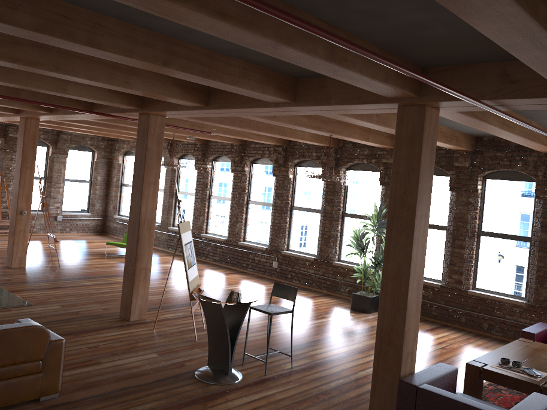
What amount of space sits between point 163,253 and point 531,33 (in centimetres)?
1308

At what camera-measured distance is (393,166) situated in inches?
197

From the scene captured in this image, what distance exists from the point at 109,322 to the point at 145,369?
1.91m

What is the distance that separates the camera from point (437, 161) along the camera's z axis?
9753 millimetres

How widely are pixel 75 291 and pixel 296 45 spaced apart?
745 centimetres

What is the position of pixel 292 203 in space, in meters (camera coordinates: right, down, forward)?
(0.45, -0.03, 12.36)

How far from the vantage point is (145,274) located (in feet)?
26.3

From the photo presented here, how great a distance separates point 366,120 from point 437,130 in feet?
5.89

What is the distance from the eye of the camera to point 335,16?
138 inches

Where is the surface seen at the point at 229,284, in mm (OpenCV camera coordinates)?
(-932, 1682, 11409)

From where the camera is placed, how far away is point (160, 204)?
15.9 metres

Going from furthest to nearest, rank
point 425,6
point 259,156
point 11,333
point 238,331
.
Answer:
point 259,156, point 238,331, point 11,333, point 425,6

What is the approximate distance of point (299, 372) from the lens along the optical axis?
646 centimetres

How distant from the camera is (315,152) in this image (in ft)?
38.4

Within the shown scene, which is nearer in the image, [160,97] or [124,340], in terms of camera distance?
[160,97]

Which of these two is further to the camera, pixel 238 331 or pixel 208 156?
pixel 208 156

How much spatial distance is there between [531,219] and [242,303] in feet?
18.5

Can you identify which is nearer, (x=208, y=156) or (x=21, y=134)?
(x=21, y=134)

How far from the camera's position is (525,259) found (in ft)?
29.1

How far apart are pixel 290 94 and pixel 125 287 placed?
4156 millimetres

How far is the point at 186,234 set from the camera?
7.55 metres

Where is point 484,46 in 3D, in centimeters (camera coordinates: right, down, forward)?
(157, -117, 387)

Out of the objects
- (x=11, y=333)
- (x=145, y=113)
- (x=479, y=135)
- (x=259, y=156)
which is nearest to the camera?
(x=11, y=333)
